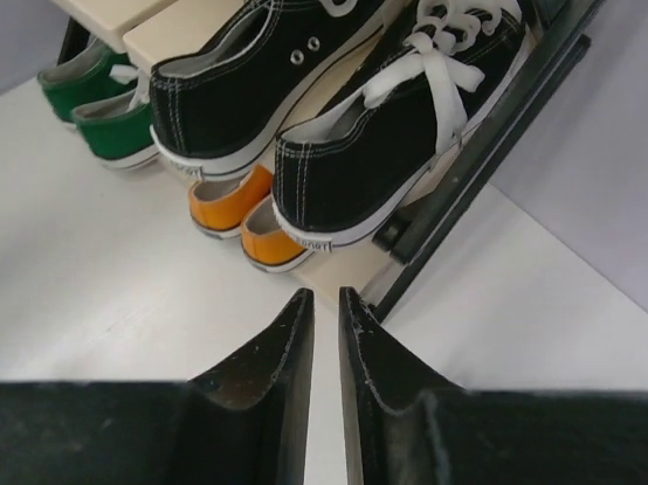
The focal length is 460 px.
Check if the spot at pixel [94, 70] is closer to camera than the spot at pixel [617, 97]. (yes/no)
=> No.
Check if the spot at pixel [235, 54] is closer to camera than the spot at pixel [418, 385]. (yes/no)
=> No.
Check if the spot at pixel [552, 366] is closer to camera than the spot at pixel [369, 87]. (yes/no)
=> No.
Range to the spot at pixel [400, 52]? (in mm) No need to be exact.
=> 230
